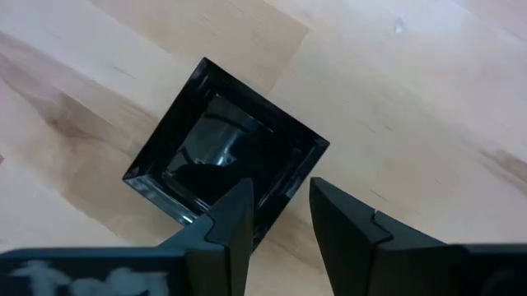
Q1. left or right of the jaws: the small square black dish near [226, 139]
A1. Left

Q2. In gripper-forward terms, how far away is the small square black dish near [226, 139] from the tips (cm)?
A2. ~2.2cm

